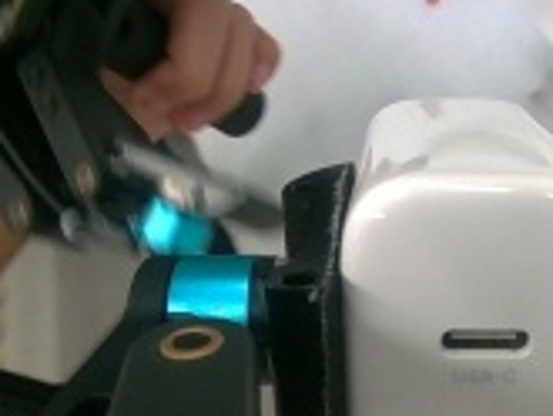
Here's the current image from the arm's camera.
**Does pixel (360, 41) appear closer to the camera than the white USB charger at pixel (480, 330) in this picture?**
No.

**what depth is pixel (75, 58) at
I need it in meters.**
0.202 meters.

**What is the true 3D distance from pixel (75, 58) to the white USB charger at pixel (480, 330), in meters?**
0.150 meters.

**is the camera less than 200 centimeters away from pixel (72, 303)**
No.

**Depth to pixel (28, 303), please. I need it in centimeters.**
266.0 centimeters.

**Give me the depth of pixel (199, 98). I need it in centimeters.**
26.1 centimeters.

